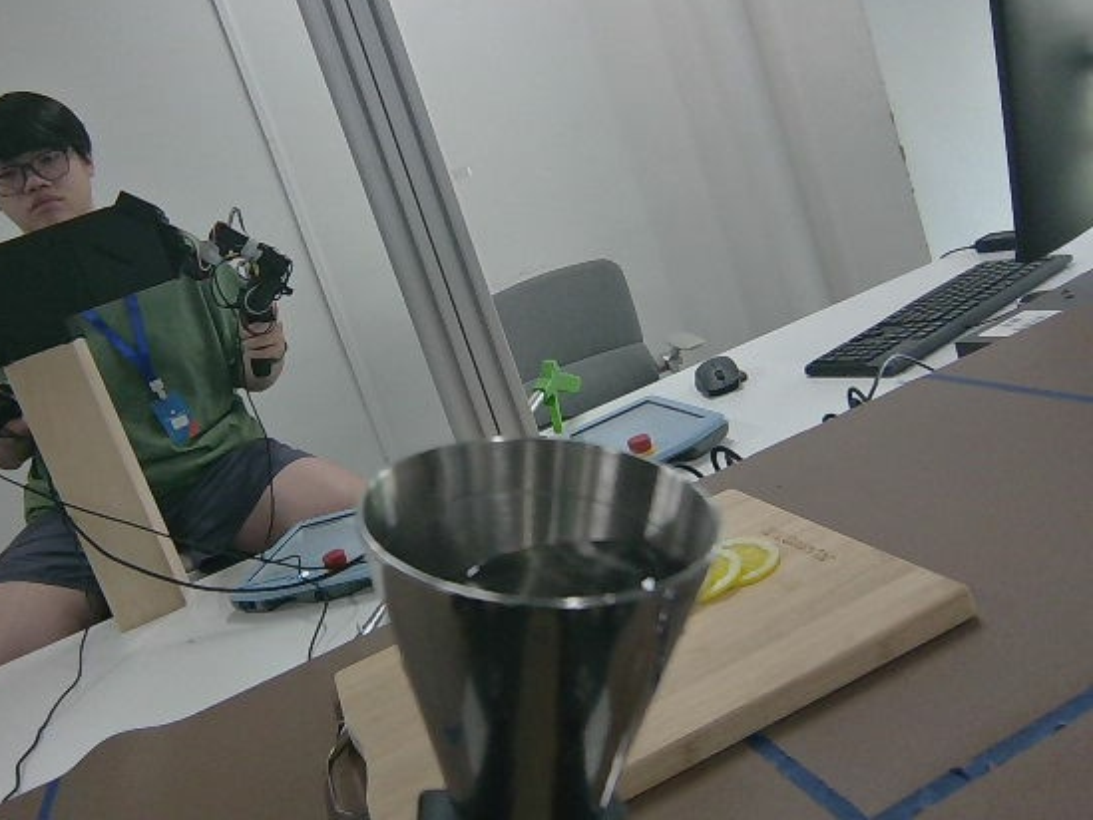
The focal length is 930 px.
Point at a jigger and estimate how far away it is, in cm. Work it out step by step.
Pixel: (524, 639)
Edges: (393, 628), (681, 628)
Size in the image = 681 - 393 = 288 px
True size ≈ 5.6 cm
Depth = focal length * true size / size in the image = 930 * 5.6 / 288 = 18.1 cm
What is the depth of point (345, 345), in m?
2.614
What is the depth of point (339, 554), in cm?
110.1
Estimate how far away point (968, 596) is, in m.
0.484
